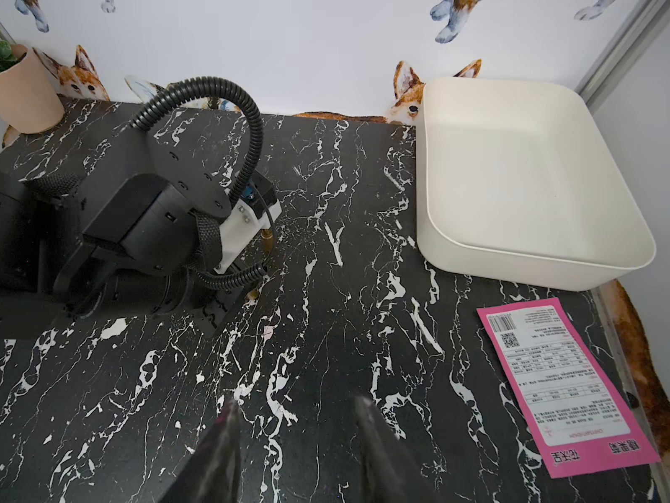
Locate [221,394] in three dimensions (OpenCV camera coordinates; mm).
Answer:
(-140, 163, 328)

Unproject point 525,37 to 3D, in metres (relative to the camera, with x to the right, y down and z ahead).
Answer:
(0.309, -0.329, 0.510)

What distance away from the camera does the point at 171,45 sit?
0.558m

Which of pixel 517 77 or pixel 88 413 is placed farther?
pixel 517 77

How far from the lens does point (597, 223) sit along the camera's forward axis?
447 millimetres

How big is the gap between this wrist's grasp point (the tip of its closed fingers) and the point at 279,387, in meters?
0.271

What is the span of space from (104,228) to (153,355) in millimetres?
272

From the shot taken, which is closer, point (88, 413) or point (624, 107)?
point (88, 413)

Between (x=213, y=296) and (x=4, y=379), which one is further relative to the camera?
(x=4, y=379)

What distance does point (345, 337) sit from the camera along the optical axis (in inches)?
14.75

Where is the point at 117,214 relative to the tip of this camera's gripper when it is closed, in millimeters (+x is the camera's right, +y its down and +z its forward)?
(-107, -70, 46)

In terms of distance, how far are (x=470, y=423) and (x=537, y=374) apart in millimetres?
102

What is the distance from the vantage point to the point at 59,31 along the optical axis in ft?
1.808

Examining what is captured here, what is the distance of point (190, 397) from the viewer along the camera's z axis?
1.061 ft

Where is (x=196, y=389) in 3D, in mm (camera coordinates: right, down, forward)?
(-172, 159, 328)

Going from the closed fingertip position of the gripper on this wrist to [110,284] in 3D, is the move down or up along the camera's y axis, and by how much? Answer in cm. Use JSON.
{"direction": "up", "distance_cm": 3.2}

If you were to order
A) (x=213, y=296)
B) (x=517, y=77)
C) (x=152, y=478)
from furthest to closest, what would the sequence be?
(x=517, y=77)
(x=152, y=478)
(x=213, y=296)

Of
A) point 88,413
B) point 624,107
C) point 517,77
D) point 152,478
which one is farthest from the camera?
point 517,77

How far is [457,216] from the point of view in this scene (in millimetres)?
483

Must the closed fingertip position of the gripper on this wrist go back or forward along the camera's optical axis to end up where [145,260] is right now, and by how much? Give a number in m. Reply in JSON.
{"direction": "forward", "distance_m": 0.062}

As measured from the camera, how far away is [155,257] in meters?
0.159

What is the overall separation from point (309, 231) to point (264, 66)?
0.362 metres

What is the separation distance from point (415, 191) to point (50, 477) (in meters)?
0.610

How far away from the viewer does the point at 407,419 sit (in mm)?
332

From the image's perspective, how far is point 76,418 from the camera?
301 millimetres

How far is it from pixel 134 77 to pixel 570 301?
3.043ft

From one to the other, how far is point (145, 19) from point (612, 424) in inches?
36.58
